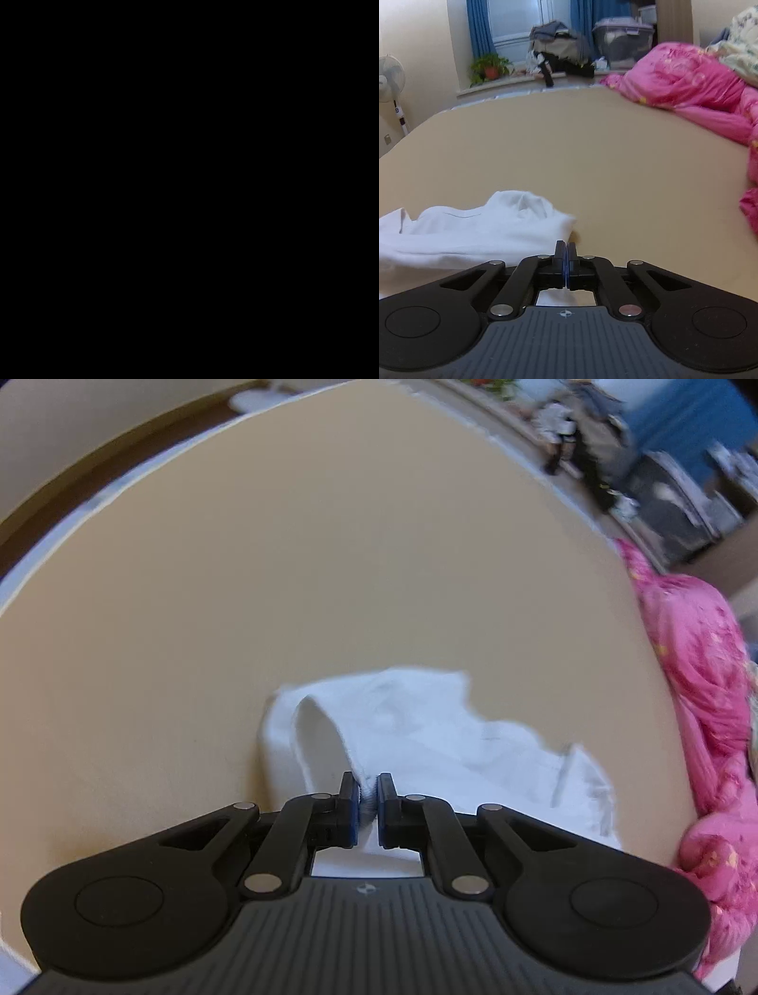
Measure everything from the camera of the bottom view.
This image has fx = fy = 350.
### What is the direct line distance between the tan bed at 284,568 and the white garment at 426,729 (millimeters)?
Somewhere around 216mm.

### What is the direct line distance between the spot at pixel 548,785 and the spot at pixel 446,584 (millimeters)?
Somewhere around 285mm.

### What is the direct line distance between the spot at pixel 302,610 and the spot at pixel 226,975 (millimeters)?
Somewhere around 320mm.

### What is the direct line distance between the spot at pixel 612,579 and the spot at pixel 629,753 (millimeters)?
Somewhere around 638mm.

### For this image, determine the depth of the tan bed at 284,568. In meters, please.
The tan bed at 284,568 sits about 0.340m away.

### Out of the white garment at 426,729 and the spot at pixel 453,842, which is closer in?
the spot at pixel 453,842

